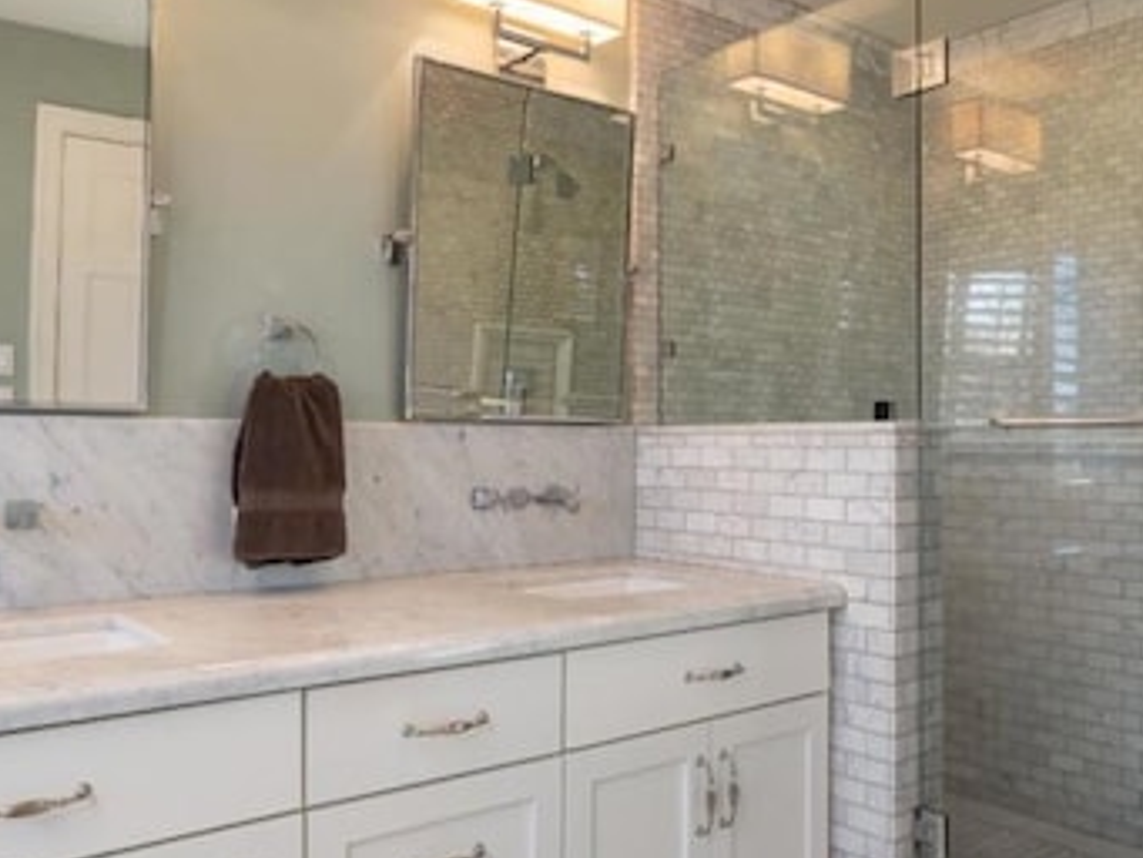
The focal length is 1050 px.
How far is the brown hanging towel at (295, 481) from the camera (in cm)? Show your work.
Opposite edges: (286, 374), (289, 565)
Actual size ≈ 37.0 cm
Size in pixels = √((289 − 286)² + (565 − 374)²) = 191 px
Distance = focal length × actual size / size in pixels = 1050 × 37.0 / 191 = 203.4 cm
